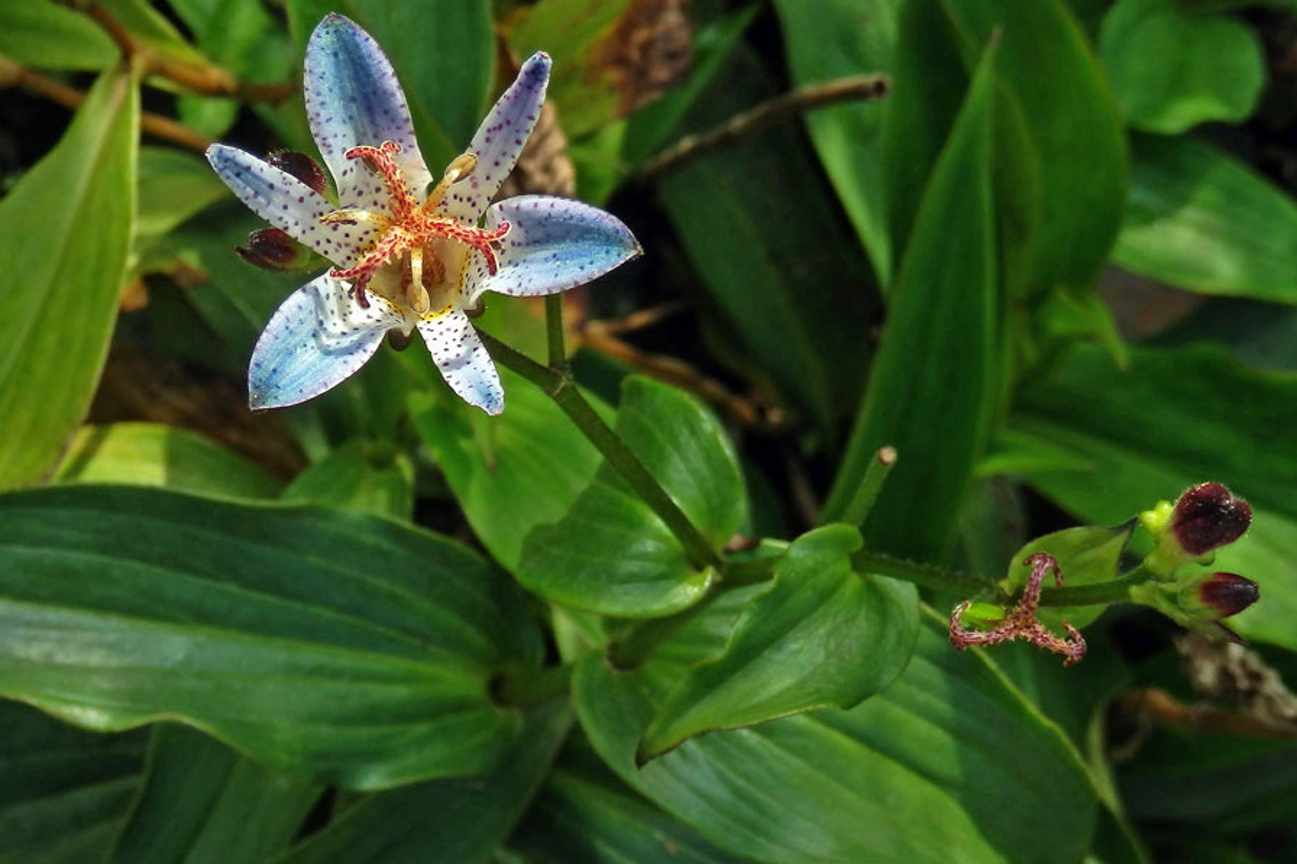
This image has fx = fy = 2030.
* **depth at the lance-shaped leaf at (194, 624):** 8.7in
* **range to the toad lily flower at (407, 229):** 7.1in
* **closer to viewer the flowering stem at (605, 445) vs the point at (817, 821):** the flowering stem at (605, 445)
* **the point at (808, 256) camera depth:** 11.5in
* **depth difference (the point at (615, 110) farther than the point at (26, 568)):** 2.2in
